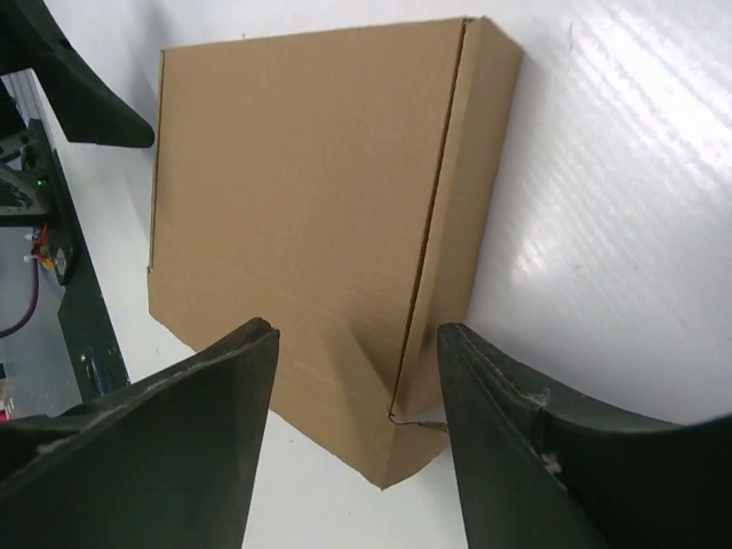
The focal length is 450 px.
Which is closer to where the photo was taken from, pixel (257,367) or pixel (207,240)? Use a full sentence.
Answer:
In the depth comparison of pixel (257,367) and pixel (207,240), the closer one is pixel (257,367).
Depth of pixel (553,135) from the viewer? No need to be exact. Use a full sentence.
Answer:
The camera depth at pixel (553,135) is 6 inches.
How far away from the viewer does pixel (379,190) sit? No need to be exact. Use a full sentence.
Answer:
The camera is separated from pixel (379,190) by 6 inches.
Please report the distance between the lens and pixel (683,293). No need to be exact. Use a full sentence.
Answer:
Pixel (683,293) is at a depth of 5 inches.
